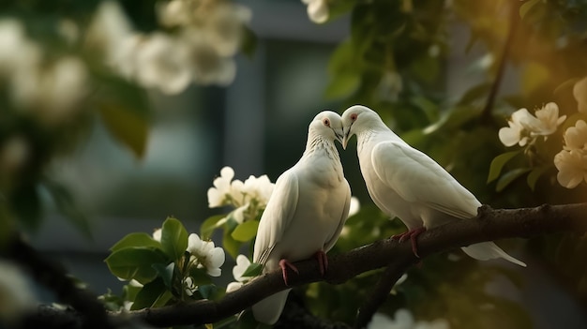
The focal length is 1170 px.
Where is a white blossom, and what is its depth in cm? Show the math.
Position in the image: (531, 126)
Opposite edges: (500, 138), (565, 115)
Size in pixels = sqrt((565 - 500)**2 + (138 - 115)**2) = 69 px
Actual size ~ 8.5 cm
Depth = focal length * actual size / size in pixels = 1170 * 8.5 / 69 = 144.1 cm
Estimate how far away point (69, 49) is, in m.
0.87
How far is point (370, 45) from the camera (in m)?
1.90
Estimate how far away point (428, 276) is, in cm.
169.2
